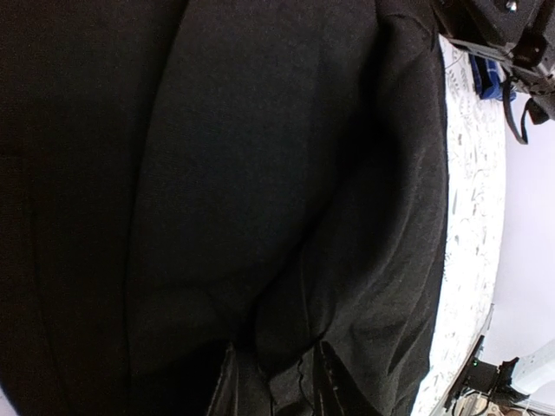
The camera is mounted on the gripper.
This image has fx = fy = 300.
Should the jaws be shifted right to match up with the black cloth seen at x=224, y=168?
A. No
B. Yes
A
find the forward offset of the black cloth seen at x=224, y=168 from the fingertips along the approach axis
11mm
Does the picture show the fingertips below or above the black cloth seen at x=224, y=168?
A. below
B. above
A
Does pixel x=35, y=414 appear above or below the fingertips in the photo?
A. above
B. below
B
